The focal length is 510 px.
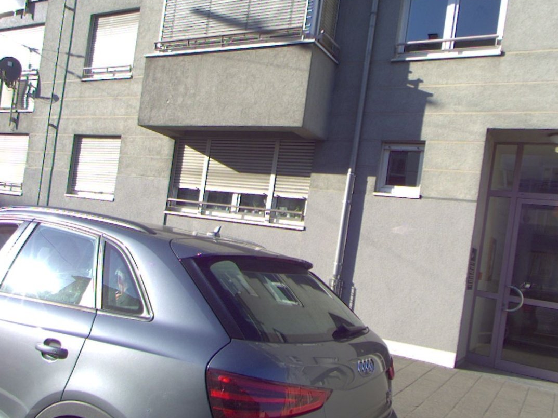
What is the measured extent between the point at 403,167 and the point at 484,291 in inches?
134

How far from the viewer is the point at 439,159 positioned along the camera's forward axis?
25.1 ft

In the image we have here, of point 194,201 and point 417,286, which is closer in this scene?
point 417,286

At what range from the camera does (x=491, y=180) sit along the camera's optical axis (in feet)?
26.3

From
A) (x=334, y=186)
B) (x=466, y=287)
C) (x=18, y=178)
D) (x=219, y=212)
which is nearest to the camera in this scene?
(x=466, y=287)

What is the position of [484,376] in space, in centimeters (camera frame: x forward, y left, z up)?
(694, -285, -222)

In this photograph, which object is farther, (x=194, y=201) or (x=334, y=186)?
(x=194, y=201)

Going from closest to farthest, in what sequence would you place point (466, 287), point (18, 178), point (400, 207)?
1. point (466, 287)
2. point (400, 207)
3. point (18, 178)

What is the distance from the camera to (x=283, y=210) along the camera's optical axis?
30.5 feet

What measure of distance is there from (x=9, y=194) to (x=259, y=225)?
295 inches

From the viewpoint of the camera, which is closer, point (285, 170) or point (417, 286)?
point (417, 286)

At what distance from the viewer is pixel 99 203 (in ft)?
37.0

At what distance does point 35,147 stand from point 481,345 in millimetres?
10964

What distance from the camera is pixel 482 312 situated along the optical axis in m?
9.07

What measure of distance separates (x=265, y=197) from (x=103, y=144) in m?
4.27

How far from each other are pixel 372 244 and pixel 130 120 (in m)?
6.00

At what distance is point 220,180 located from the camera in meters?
9.82

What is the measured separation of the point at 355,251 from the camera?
8.14 metres

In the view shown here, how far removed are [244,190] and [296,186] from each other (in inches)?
41.3

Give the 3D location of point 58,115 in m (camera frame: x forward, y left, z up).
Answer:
(12.34, 5.22, 2.13)

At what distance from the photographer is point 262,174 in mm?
9334

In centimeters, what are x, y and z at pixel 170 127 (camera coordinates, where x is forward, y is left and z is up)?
(948, 198, 142)

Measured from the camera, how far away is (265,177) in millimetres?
9306
